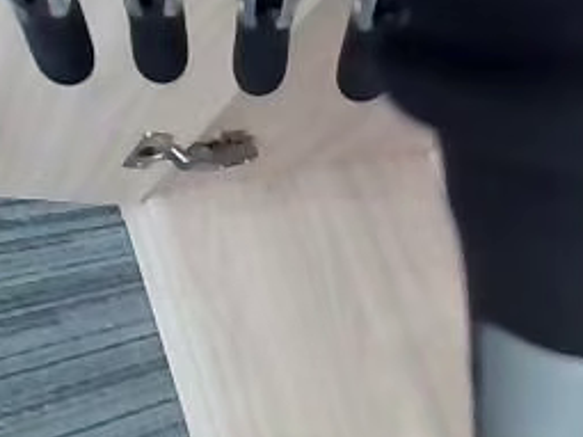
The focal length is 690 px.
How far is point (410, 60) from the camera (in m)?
0.051
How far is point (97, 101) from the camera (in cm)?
42.1
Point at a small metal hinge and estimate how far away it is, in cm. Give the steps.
Location: (234, 149)
Edges: (128, 153), (256, 150)
Span in the image = √((256 − 128)² + (153 − 150)²) = 128 px
Actual span ≈ 10.2 cm
Distance = focal length × actual span / span in the image = 690 × 10.2 / 128 = 55.0 cm
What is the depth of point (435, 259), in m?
0.738
